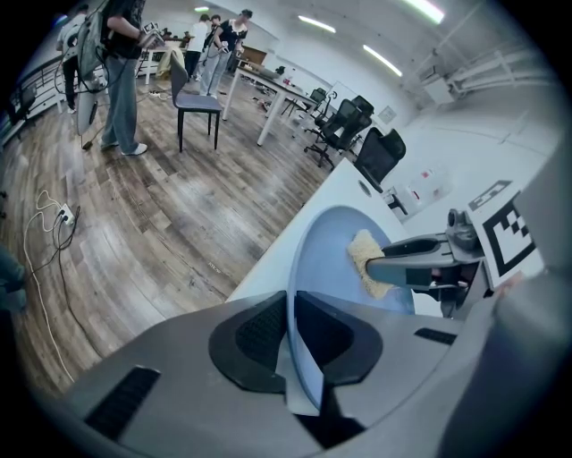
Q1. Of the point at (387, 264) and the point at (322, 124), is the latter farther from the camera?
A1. yes

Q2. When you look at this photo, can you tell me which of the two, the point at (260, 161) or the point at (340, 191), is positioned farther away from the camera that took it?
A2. the point at (260, 161)

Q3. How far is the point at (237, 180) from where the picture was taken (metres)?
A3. 1.130 m

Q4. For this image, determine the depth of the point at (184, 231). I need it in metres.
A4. 0.730 m

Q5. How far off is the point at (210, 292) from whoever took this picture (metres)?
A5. 0.659 m

